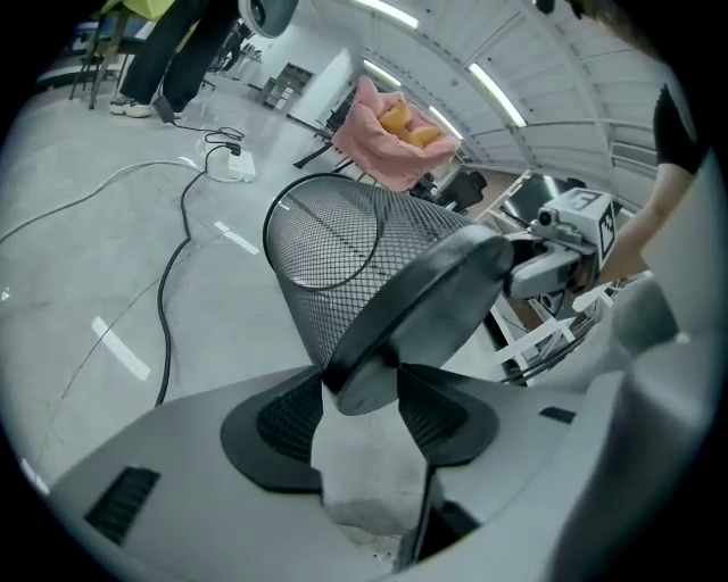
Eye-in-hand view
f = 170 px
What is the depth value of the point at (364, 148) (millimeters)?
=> 702 millimetres
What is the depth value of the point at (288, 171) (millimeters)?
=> 700 millimetres
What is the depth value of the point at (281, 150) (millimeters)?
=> 856 millimetres
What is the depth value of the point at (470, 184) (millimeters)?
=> 1815 millimetres
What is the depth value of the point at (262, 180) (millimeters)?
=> 501 millimetres
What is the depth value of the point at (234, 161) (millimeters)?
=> 411 millimetres
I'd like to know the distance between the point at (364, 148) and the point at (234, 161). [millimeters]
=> 579 millimetres
